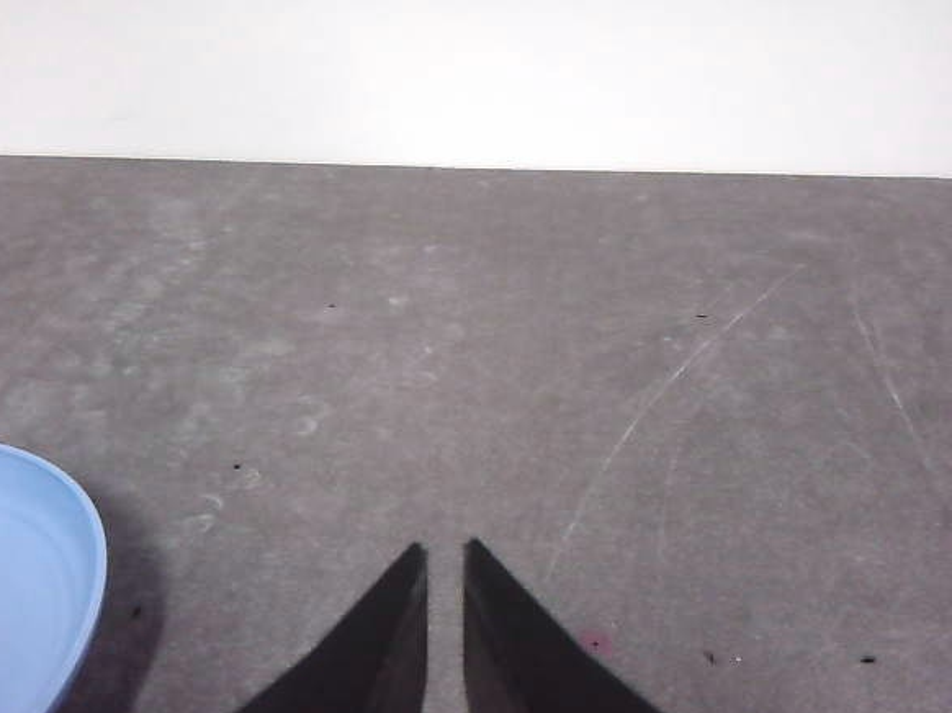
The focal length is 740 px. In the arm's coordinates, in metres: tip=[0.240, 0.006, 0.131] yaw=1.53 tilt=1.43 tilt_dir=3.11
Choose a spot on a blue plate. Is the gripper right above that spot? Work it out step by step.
Blue plate: at (5, 581)
Going straight down, the gripper lands: below the image
Gap right in the image ≈ -0.163 m
Gap up in the image ≈ 0.107 m
Image right, in the arm's axes = (cos(yaw), sin(yaw)) = (cos(1.53), sin(1.53)) = (0.041, 0.999)
Image up, in the arm's axes = (-sin(yaw), cos(yaw)) = (-0.999, 0.041)
Move = gap right × image right + gap up × image up = -0.163 × (0.041, 0.999) + 0.107 × (-0.999, 0.041) = (-0.114, -0.158) m
New position = tip + move = (0.240, 0.006) + (-0.114, -0.158) = (0.126, -0.152) m
Distance to move = √((-0.114)² + (-0.158)²) = 0.195 m
Lined up (within 0.02 m)? 0.195 ≥ 0.02, so no
